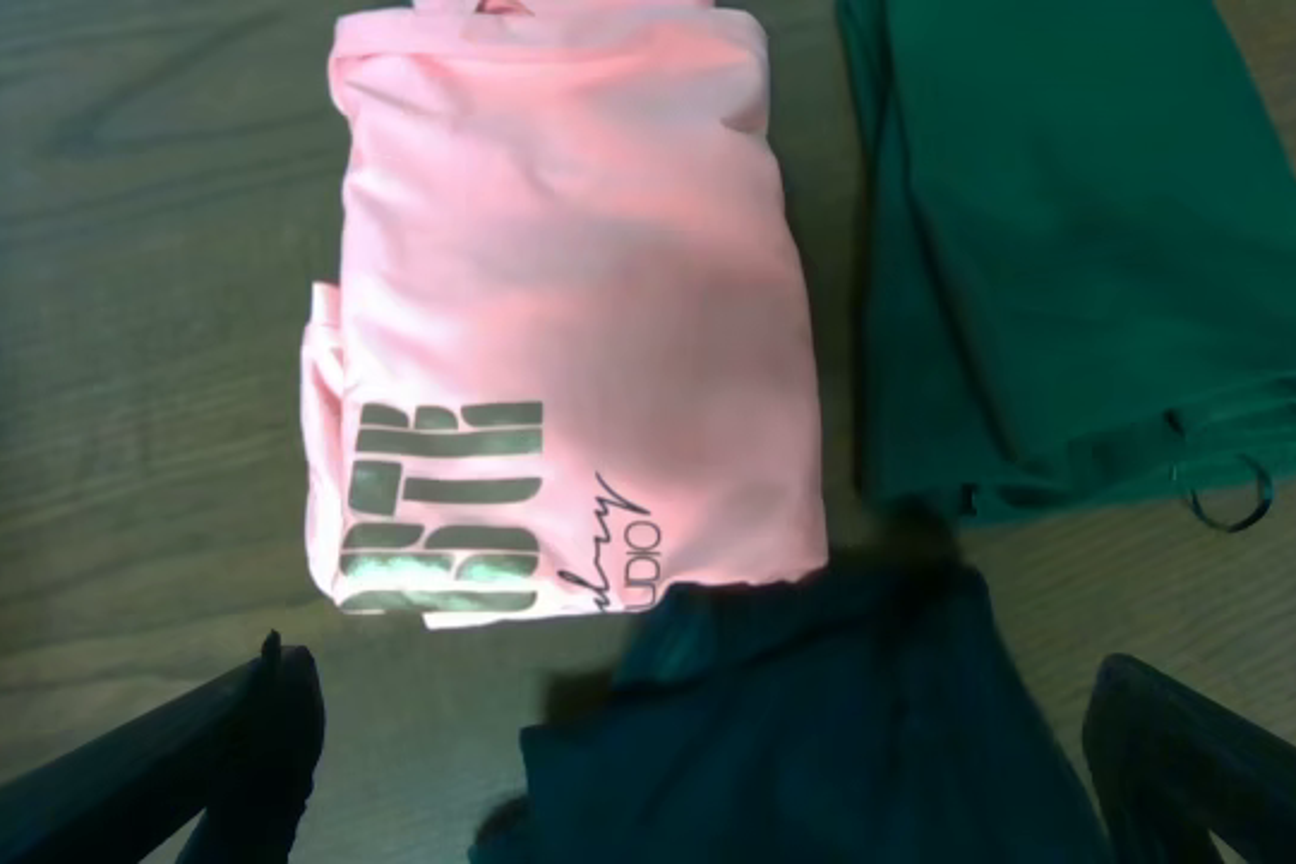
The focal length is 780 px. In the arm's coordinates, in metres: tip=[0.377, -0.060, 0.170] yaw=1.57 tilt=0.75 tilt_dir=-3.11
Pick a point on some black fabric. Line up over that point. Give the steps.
Black fabric: pixel (817, 730)
Where the gripper would land: (716, 698)
Offset right in the picture: about 0.031 m
Offset up in the picture: about -0.010 m
Picture right, in the arm's axes = (cos(yaw), sin(yaw)) = (cos(1.57), sin(1.57)) = (0.001, 1.000)
Picture up, in the arm's axes = (-sin(yaw), cos(yaw)) = (-1.000, 0.001)
Move = offset right * picture right + offset up * picture up = 0.031 * (0.001, 1.000) + (-0.010) * (-1.000, 0.001) = (0.010, 0.031) m
New position = tip + move = (0.377, -0.060) + (0.010, 0.031) = (0.387, -0.029) m
Length of the move = sqrt(0.010^2 + 0.031^2) = 0.033 m
Already lined up (within 0.02 m)? 0.033 >= 0.02, so no
